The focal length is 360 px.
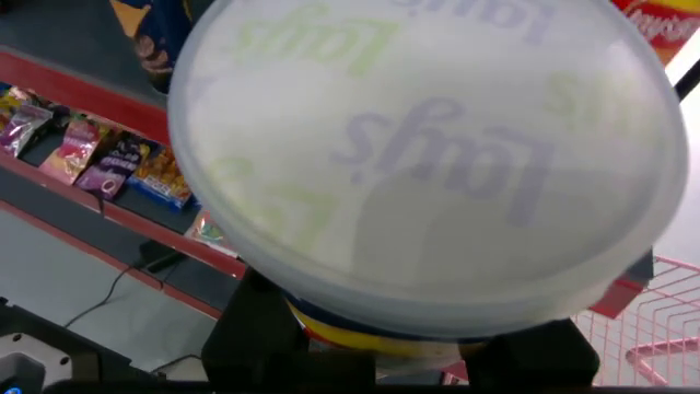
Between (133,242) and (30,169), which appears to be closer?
(30,169)

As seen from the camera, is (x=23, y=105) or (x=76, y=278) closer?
(x=23, y=105)

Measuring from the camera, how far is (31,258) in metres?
1.249

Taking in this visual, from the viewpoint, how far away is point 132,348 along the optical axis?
3.685 ft

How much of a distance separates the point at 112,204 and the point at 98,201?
0.038 m

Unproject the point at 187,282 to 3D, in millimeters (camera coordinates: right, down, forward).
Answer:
(-499, 270, 1124)

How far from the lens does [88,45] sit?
0.442 meters

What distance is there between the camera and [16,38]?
0.446m

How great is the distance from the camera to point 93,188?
80.7 centimetres

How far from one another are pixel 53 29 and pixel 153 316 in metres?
0.957

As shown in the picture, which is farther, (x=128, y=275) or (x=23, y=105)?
(x=128, y=275)

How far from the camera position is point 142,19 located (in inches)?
11.97

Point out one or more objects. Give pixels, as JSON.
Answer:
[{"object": "held can", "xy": [426, 164]}]

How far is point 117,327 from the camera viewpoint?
115.2cm

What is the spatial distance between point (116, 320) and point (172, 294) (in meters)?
0.207

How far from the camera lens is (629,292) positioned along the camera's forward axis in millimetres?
287

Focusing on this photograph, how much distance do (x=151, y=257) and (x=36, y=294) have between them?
0.445 meters

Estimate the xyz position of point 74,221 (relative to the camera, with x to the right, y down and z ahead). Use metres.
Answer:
(-0.925, 0.084, 1.220)
